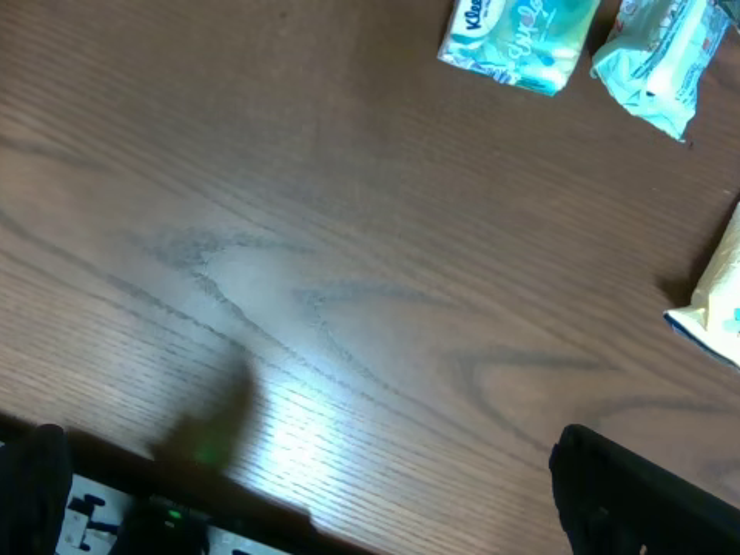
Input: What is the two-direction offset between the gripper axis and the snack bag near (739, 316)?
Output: 26.7 cm right, 8.4 cm down.
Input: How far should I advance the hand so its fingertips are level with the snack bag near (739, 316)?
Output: 19.4 cm.
